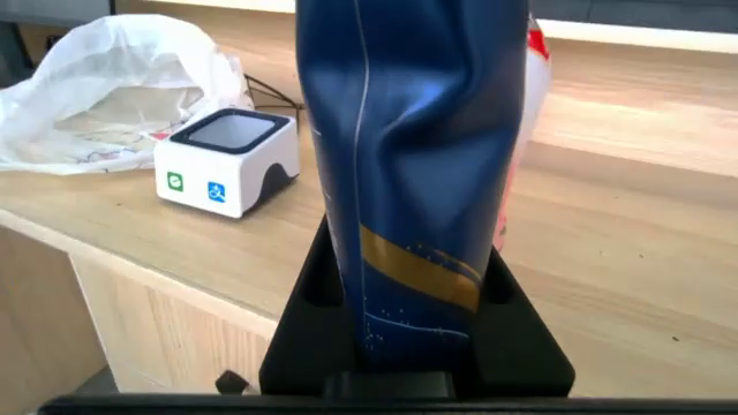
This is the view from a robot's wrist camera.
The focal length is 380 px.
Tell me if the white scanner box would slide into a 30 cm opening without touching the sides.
yes

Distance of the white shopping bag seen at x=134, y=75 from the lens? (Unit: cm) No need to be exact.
~60 cm

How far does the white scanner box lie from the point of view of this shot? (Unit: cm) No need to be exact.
~32 cm

